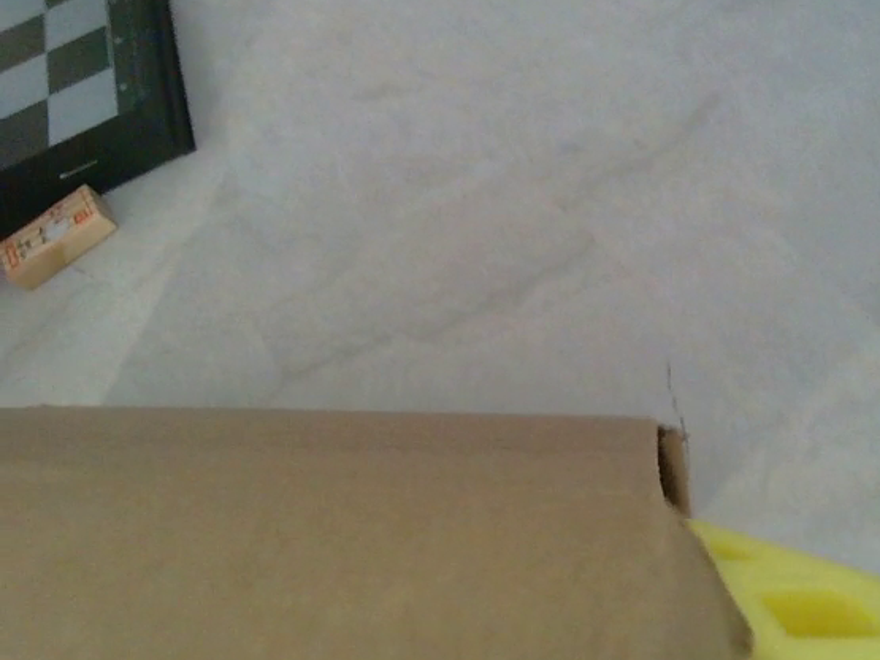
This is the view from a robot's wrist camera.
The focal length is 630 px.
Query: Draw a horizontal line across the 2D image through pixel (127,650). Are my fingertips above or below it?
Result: above
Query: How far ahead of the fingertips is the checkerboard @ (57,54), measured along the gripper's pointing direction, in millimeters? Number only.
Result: 322
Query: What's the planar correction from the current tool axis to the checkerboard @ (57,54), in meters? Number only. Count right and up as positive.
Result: -0.261, 0.051
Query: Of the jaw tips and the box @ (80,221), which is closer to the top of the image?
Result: the box @ (80,221)
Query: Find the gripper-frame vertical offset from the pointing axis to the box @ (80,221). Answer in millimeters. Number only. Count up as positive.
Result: -30
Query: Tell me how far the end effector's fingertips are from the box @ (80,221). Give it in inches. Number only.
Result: 13.8
